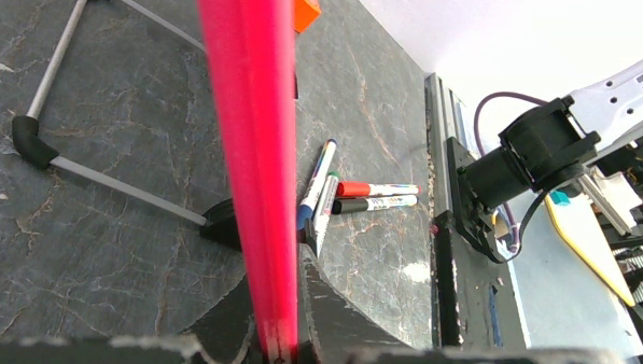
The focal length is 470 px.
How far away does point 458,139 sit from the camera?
72.0cm

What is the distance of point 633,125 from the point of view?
485 millimetres

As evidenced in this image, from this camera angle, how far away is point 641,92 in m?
0.481

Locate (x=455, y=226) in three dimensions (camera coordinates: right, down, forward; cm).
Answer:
(14.2, 4.8, 51.1)

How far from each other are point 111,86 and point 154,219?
0.280 ft

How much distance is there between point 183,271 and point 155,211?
3.5 centimetres

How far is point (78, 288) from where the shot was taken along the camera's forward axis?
0.186 m

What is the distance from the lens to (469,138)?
0.764 metres

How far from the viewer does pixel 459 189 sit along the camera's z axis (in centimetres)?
56.2

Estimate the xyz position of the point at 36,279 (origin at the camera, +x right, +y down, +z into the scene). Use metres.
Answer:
(-0.113, 0.039, 0.176)

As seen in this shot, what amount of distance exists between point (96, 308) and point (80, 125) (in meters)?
0.097

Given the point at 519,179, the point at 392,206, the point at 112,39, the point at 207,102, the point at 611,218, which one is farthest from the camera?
the point at 611,218

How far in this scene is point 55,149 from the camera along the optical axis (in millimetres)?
213

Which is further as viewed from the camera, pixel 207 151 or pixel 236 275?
pixel 207 151

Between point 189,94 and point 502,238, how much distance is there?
43.4 centimetres

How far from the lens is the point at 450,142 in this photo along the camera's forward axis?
64.9 cm

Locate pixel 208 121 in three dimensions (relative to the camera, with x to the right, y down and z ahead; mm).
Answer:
(-76, -40, 308)

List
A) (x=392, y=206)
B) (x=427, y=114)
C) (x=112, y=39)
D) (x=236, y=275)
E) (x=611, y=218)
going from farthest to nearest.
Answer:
(x=611, y=218), (x=427, y=114), (x=392, y=206), (x=112, y=39), (x=236, y=275)

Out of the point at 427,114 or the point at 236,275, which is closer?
the point at 236,275

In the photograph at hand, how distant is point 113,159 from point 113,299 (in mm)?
76

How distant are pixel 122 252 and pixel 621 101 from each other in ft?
1.627

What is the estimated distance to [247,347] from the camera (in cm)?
7.5

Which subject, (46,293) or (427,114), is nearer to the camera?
(46,293)
